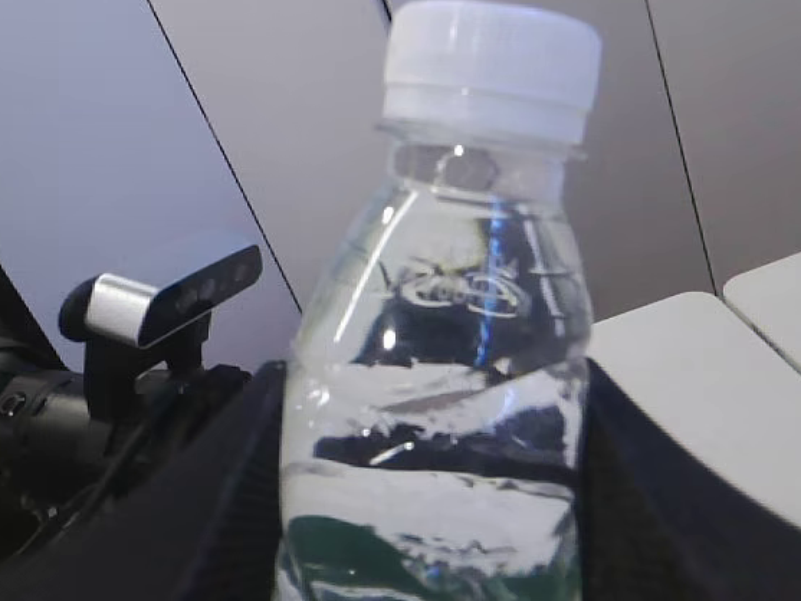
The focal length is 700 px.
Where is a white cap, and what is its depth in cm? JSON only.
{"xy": [476, 68], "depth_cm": 9.8}
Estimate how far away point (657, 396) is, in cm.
64.4
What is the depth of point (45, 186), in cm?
126.7
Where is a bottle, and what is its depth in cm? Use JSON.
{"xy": [437, 377], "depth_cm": 9.5}
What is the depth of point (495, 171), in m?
0.101
